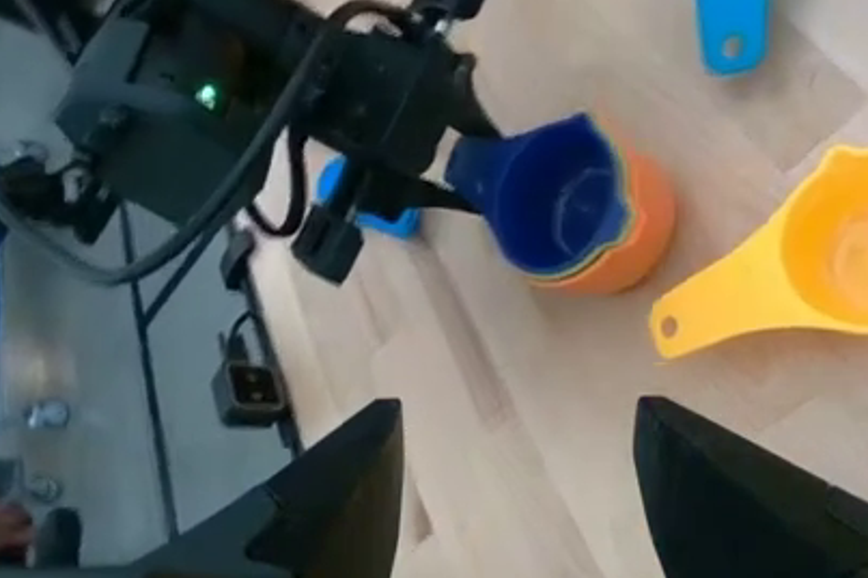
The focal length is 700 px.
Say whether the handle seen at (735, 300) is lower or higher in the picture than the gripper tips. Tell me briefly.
In the picture, the handle seen at (735, 300) appears higher than the gripper tips.
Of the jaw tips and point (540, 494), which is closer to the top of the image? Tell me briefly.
The jaw tips are nearer the top of the image than point (540, 494).
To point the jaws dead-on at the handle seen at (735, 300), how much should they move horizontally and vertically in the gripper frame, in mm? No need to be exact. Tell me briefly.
It's 108mm to the right and 44mm down.
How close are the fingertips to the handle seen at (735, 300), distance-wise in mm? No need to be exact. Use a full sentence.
From the end effector fingertips to the handle seen at (735, 300) it is 211mm.
